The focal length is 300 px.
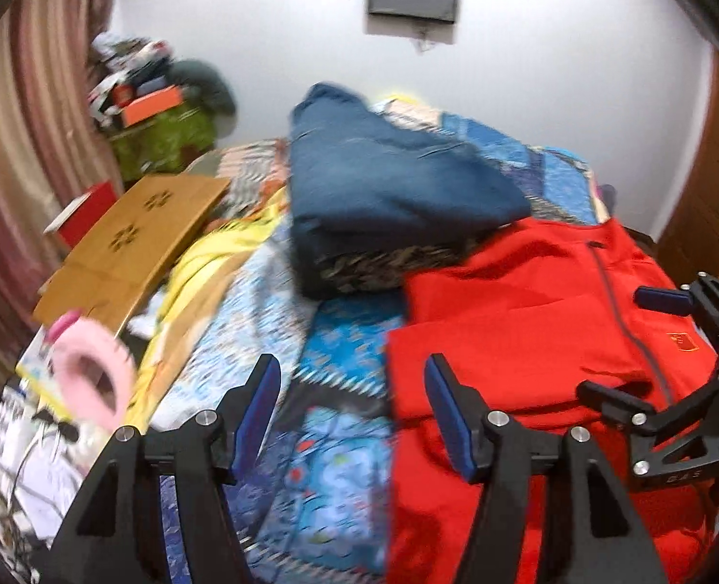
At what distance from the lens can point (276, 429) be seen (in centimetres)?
27.8

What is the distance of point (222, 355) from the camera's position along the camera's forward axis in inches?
10.85

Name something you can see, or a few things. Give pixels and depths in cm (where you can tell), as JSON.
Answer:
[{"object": "pink slipper", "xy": [92, 375]}, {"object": "red jacket", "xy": [521, 341], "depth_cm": 26.2}, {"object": "patterned bedspread", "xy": [343, 481], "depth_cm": 21.8}, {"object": "folded blue garment", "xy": [391, 192], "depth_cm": 24.1}]

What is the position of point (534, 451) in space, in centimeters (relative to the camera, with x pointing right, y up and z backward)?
(4.9, -4.4, -6.3)

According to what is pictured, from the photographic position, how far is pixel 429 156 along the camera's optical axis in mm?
328

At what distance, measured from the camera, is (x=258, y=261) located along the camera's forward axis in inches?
13.41

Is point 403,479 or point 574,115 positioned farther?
point 574,115

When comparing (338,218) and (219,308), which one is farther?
(219,308)

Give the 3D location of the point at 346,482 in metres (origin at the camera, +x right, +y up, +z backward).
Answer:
(-0.010, -0.165, -0.218)

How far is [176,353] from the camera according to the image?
0.262m

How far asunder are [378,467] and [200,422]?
206mm

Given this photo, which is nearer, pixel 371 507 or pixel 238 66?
pixel 371 507

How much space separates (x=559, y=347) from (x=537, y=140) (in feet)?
4.938

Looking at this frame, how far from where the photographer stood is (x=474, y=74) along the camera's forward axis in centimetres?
104.6

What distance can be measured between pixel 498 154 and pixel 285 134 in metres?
1.180

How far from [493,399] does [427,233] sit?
6.35 inches

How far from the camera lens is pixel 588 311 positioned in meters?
0.270

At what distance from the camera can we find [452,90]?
112.8cm
